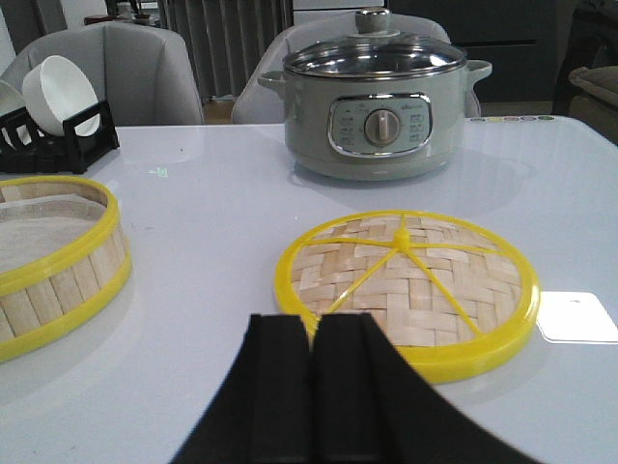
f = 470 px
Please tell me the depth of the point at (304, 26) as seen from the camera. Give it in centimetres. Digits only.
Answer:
100.8
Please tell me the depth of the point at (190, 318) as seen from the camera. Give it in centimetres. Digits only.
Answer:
39.7
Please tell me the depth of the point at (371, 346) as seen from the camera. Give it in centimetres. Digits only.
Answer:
9.7
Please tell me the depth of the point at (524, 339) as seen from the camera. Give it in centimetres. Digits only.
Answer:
33.9
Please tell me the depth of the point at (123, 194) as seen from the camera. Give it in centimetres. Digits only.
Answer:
63.0
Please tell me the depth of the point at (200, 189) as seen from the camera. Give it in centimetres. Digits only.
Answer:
63.0
